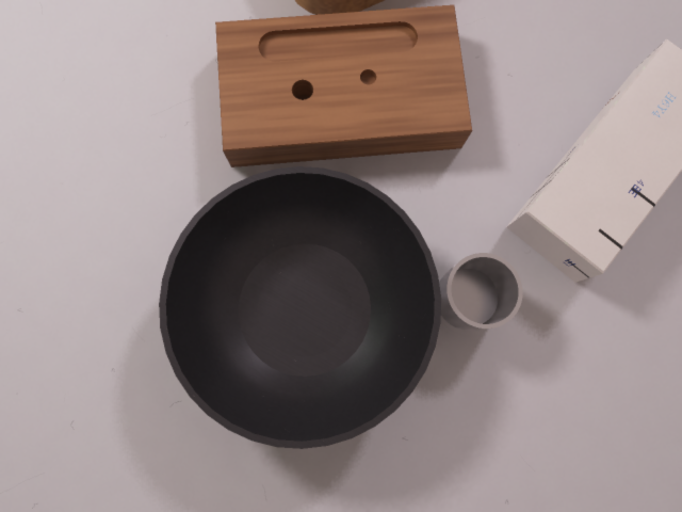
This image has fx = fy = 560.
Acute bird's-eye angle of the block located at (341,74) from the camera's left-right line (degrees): 5
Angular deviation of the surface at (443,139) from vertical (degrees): 0
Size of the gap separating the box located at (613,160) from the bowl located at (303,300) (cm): 5
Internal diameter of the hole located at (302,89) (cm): 1
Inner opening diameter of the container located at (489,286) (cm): 3
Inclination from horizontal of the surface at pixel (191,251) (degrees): 73
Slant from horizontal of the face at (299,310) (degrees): 0
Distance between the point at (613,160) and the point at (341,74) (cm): 14
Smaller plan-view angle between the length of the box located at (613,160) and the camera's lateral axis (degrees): 50
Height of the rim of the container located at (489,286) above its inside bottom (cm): 3
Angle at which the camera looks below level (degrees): 80
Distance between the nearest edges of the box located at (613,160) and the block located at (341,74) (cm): 4
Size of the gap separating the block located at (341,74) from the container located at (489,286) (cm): 6
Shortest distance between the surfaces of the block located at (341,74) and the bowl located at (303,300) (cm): 2
